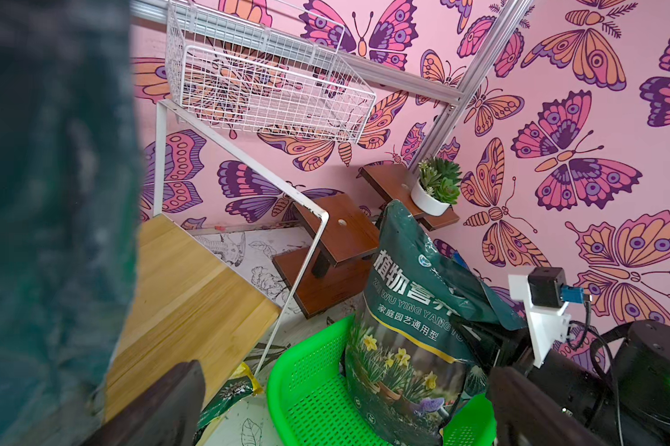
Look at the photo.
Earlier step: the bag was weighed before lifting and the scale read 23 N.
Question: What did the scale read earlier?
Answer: 23 N

Question: What forward distance along the tool axis separates the fingertips from the spot at pixel (406, 342)? Answer in mm. Use a full sentence.
Answer: The forward distance from the fingertips along the gripper's pointing direction to the spot at pixel (406, 342) is 218 millimetres.

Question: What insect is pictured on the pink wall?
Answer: Butterfly

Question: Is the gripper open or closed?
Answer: It looks open

Question: Is the spot at pixel (406, 342) positioned to the left or right of the gripper in this frame? Use a full sentence.
Answer: Compared with the jaws, the spot at pixel (406, 342) is off to the right.

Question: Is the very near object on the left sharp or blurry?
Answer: Blurry, out of focus

